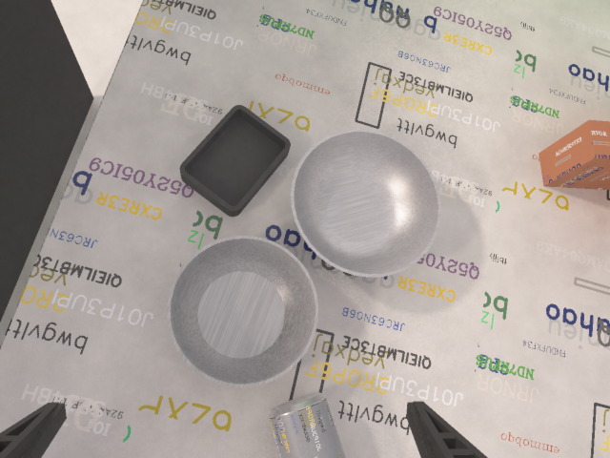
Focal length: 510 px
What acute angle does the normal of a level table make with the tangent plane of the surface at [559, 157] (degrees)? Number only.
0

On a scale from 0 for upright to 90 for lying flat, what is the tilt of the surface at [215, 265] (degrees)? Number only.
42

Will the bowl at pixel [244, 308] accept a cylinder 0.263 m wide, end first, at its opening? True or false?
False

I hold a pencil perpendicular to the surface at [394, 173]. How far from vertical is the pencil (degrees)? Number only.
50

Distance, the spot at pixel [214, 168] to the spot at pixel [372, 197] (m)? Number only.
0.164

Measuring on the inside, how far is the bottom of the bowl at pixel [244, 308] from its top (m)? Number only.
0.044

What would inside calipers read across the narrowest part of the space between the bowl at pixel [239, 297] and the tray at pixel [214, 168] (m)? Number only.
0.035

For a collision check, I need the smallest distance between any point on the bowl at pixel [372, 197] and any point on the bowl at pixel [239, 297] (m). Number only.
0.015

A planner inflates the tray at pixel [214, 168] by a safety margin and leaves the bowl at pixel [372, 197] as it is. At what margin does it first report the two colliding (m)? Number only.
0.028

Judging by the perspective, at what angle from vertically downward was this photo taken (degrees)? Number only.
18

